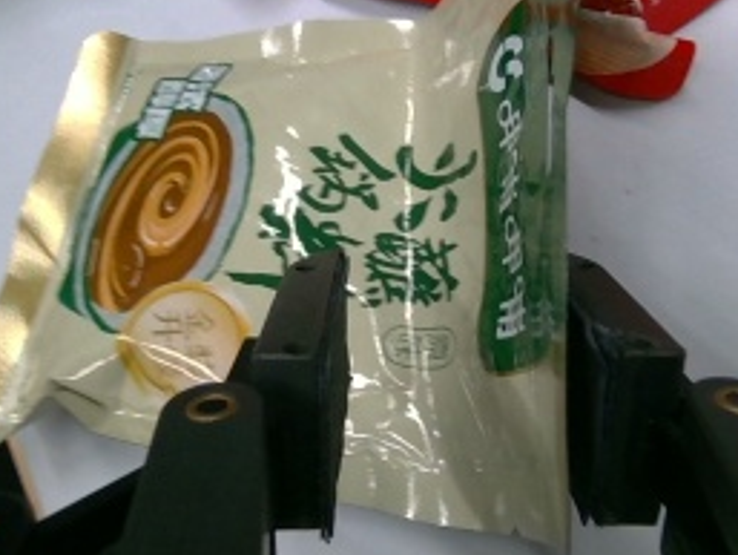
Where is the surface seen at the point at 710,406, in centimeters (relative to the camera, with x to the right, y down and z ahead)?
(3.5, 1.3, 6.4)

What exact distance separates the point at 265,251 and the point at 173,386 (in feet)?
0.116

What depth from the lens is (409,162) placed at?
15.2 centimetres

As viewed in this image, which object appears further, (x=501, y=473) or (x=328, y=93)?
(x=328, y=93)

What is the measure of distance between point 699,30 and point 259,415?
0.140 metres

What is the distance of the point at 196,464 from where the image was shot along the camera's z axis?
0.061 meters

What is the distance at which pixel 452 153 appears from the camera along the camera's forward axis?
147mm

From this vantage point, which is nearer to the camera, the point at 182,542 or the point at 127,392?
the point at 182,542

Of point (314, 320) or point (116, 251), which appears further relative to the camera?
point (116, 251)

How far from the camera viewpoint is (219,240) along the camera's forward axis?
0.480 ft

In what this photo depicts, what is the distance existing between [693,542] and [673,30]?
12.4 centimetres

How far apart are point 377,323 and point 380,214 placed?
0.027 m

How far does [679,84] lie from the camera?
13.7cm

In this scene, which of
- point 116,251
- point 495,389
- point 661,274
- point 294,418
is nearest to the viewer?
point 294,418

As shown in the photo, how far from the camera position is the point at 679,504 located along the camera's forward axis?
0.217 ft

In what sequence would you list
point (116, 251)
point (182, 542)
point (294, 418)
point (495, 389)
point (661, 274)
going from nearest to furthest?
point (182, 542)
point (294, 418)
point (495, 389)
point (661, 274)
point (116, 251)

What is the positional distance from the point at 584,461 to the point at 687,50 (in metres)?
0.102

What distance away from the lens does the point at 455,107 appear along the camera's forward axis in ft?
0.492

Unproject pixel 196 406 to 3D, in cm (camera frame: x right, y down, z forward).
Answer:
(-1.9, 1.4, 7.0)

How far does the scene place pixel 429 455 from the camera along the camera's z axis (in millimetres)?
128

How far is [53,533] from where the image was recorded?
0.062 m

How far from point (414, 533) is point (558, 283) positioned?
0.235 ft

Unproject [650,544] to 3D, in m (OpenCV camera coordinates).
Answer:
(0.050, 0.047, 0.110)
